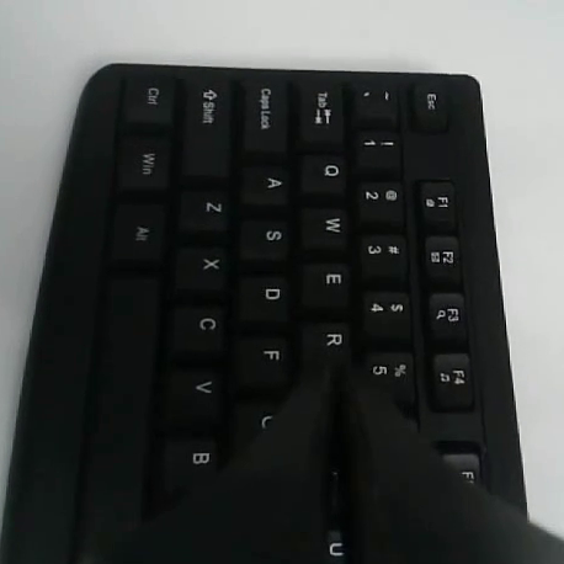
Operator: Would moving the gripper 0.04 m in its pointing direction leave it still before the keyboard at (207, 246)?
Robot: Yep.
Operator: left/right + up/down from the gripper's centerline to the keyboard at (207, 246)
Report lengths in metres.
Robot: 0.038 left, 0.015 up
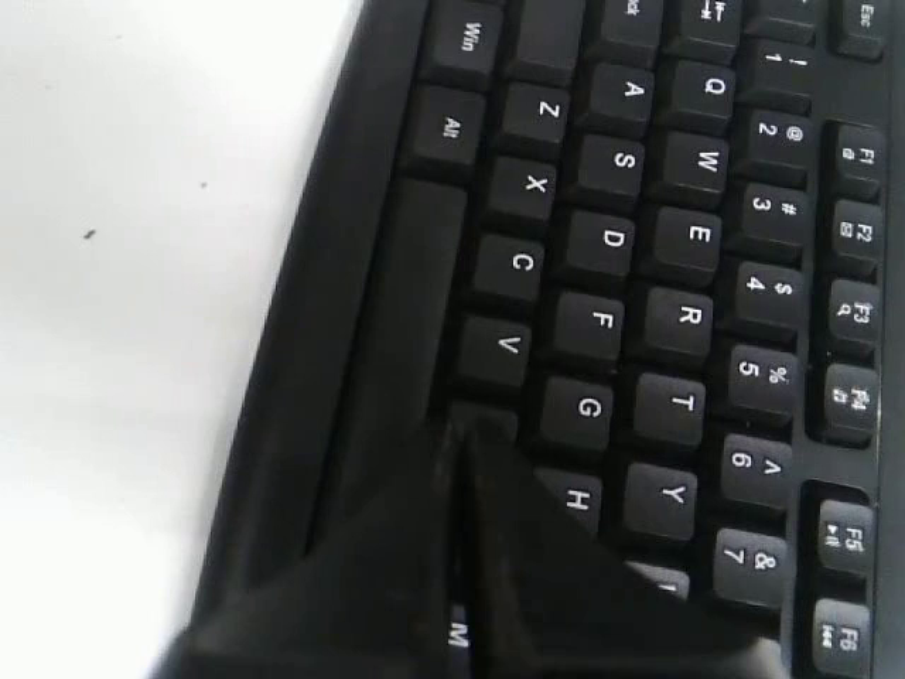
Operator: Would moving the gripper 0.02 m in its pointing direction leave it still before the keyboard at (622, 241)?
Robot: Yep.
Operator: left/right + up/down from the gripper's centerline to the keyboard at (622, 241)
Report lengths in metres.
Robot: 0.036 right, 0.034 up
